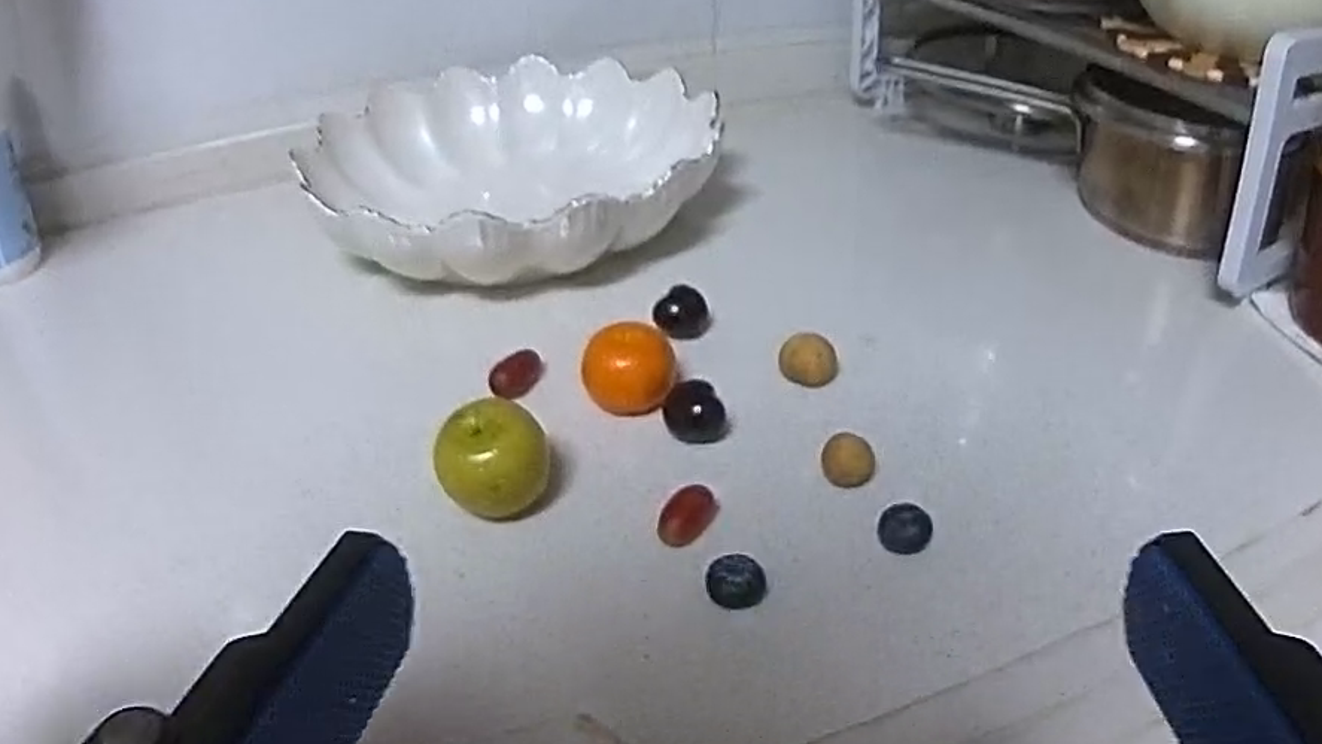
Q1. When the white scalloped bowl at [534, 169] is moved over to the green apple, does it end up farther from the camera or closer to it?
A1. closer

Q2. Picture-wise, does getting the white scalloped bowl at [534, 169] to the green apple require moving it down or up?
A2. down

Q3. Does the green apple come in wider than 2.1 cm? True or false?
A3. true

